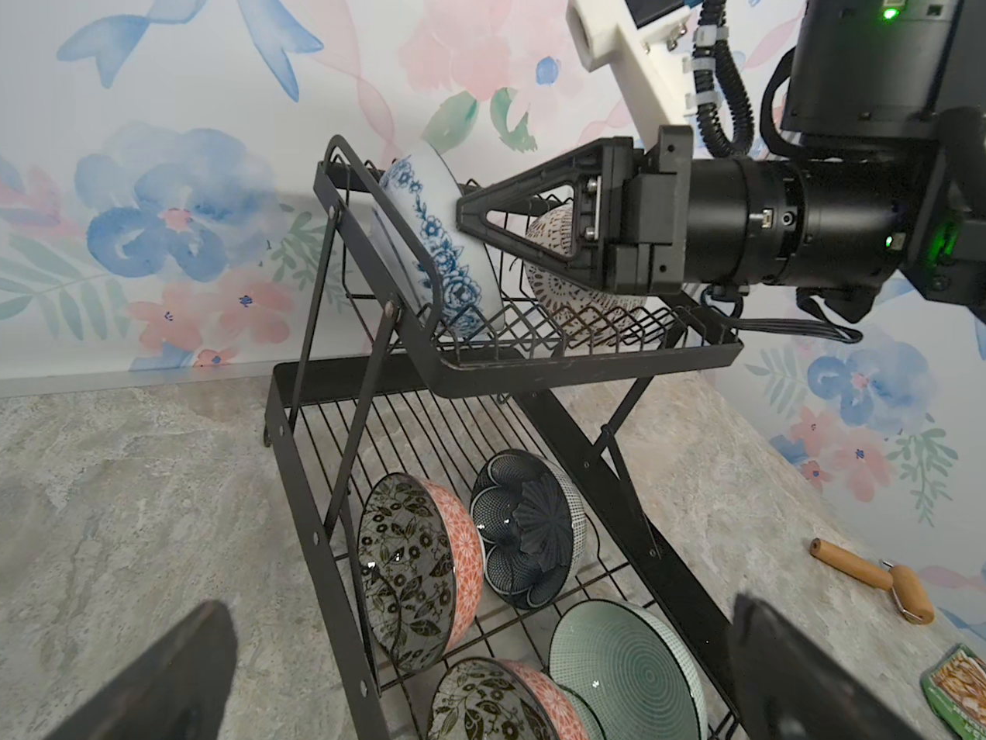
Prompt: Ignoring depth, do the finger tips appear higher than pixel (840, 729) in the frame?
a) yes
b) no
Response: a) yes

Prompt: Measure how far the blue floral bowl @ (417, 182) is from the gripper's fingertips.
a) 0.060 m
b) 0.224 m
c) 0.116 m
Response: b) 0.224 m

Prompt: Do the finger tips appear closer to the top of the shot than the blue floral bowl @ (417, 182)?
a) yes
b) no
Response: b) no

